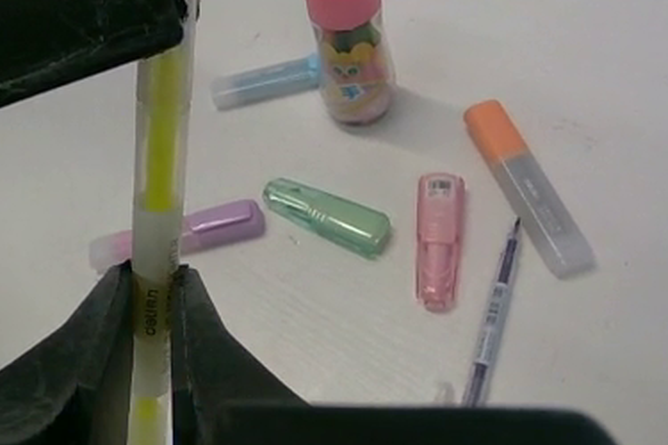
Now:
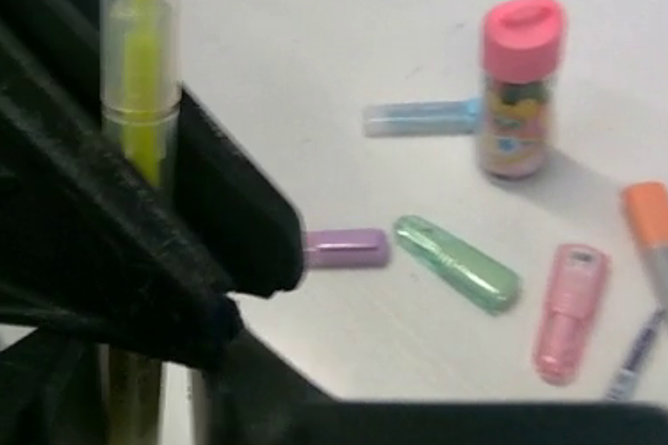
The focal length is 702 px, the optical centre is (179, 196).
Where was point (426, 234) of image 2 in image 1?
[295, 194]
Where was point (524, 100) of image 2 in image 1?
[357, 45]
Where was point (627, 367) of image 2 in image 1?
[500, 280]
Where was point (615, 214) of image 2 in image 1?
[462, 138]
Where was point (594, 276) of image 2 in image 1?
[454, 201]
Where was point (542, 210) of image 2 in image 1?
[397, 148]
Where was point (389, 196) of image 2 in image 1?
[253, 165]
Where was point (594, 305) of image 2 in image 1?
[459, 228]
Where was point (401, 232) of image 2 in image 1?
[271, 197]
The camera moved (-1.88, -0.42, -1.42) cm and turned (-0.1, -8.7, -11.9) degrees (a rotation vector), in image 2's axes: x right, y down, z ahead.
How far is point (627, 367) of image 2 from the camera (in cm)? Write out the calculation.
Same point in image 1: (500, 280)
Lens distortion: too large to triangulate
Depth ~ 37.2 cm
